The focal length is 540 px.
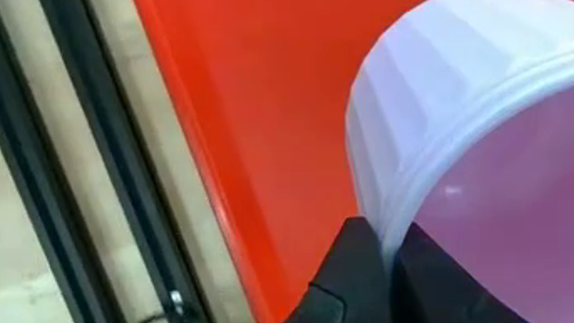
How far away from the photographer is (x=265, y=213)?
1.094 ft

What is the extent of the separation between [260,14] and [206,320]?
18.8 centimetres

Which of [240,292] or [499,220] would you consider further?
[240,292]

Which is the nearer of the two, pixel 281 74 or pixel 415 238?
pixel 415 238

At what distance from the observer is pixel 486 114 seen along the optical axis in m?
0.089

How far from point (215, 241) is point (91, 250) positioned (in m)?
0.076

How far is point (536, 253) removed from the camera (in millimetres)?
155

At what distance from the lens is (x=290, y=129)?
327 mm

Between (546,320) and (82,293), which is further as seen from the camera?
(82,293)

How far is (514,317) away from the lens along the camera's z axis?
6.5cm

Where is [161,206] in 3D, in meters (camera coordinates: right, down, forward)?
(-0.074, 0.027, 0.337)

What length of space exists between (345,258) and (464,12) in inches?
3.03

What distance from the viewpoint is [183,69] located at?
321 millimetres

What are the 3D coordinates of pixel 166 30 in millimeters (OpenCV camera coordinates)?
(-68, -75, 319)

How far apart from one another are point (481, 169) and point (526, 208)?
19mm

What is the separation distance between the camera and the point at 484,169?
16.2 cm

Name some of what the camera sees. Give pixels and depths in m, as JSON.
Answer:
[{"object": "tray", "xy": [260, 2], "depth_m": 0.321}]

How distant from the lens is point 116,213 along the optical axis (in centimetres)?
34.7
